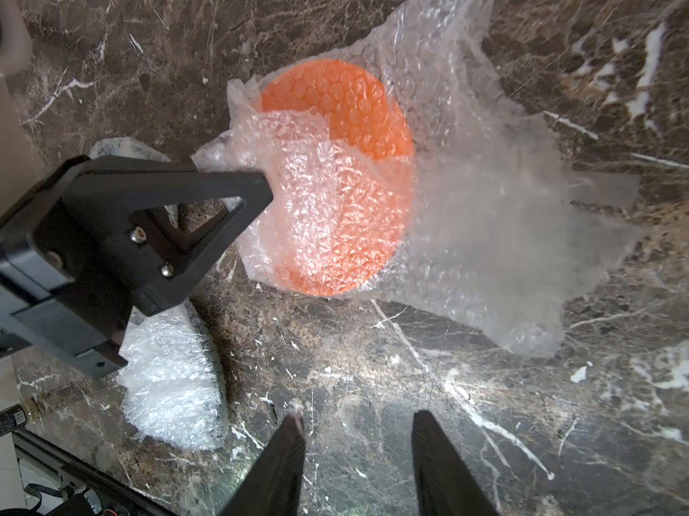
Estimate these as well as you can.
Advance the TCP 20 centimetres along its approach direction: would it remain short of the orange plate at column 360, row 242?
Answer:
no
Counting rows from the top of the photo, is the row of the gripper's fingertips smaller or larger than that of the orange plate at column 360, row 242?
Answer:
larger
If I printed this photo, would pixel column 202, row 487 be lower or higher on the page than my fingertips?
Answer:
lower
